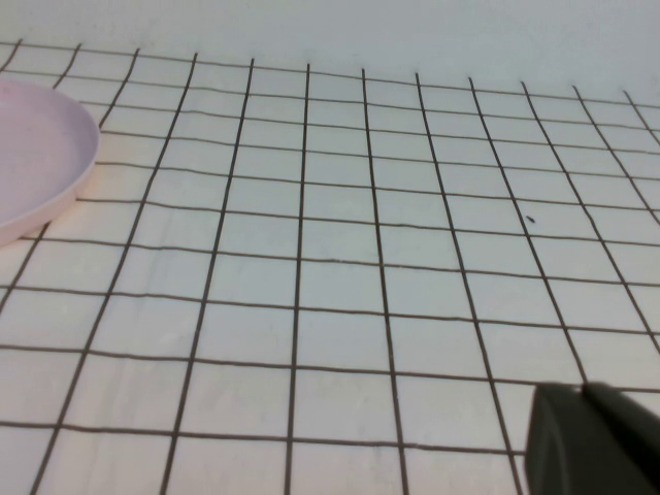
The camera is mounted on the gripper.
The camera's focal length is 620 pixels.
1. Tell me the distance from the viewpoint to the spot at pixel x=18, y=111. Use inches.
18.1 in
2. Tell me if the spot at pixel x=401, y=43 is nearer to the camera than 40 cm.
no
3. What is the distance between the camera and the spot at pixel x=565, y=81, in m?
0.616 m
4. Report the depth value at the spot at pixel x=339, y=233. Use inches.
16.3 in
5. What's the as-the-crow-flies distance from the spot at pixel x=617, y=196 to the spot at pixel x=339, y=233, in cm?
23.2 cm
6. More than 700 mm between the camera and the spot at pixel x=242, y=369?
no
